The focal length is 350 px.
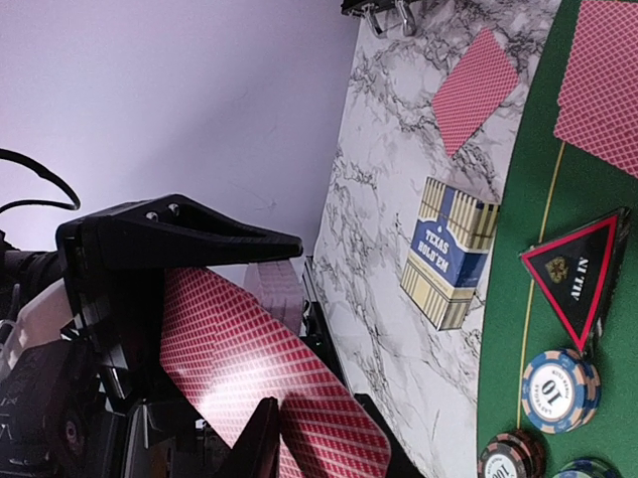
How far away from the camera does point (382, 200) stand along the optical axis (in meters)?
0.363

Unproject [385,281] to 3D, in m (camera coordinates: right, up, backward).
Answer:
(0.067, -0.043, -0.344)

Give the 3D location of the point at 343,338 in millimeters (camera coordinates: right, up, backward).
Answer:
(32, -133, -450)

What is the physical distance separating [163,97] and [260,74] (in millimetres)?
160

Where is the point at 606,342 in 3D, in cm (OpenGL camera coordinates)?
(12.7, -4.6, -11.2)

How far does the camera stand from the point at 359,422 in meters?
0.074

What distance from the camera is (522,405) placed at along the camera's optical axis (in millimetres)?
154

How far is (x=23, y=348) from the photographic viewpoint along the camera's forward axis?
88 mm

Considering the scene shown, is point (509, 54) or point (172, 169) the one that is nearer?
point (509, 54)

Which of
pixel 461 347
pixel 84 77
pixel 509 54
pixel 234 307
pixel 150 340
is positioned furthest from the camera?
pixel 84 77

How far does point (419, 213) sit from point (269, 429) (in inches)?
8.12

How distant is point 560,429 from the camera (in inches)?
4.48

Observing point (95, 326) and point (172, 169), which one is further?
point (172, 169)

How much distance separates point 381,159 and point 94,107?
1.527 feet

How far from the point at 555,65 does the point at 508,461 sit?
212mm

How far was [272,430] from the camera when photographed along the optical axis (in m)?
0.078

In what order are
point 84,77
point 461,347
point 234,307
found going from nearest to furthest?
point 234,307
point 461,347
point 84,77

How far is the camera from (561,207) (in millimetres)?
145

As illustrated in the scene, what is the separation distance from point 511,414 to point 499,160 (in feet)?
0.502

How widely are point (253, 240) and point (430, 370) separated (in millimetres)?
190

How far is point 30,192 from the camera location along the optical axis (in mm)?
499

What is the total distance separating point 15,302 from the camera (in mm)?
97

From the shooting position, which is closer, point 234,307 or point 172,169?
point 234,307
